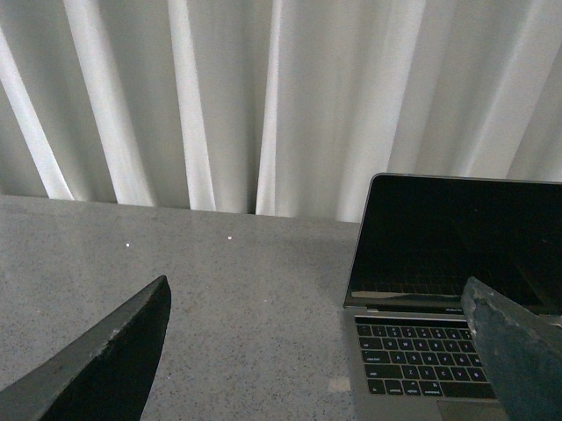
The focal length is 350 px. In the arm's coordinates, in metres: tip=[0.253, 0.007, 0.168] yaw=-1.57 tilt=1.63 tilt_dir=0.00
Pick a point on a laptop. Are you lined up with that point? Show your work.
Laptop: at (421, 352)
Going straight down, the gripper lands: below the image
Offset right in the image ≈ 0.169 m
Offset up in the image ≈ 0.216 m
Image right, in the arm's axes = (cos(yaw), sin(yaw)) = (cos(-1.57), sin(-1.57)) = (0.001, -1.000)
Image up, in the arm's axes = (-sin(yaw), cos(yaw)) = (1.000, 0.001)
Move = offset right × image right + offset up × image up = 0.169 × (0.001, -1.000) + 0.216 × (1.000, 0.001) = (0.216, -0.169) m
Goal = tip + move = (0.253, 0.007) + (0.216, -0.169) = (0.469, -0.162) m
Length of the move = √(0.216² + (-0.169)²) = 0.274 m
Lined up (within 0.02 m)? 0.274 ≥ 0.02, so no
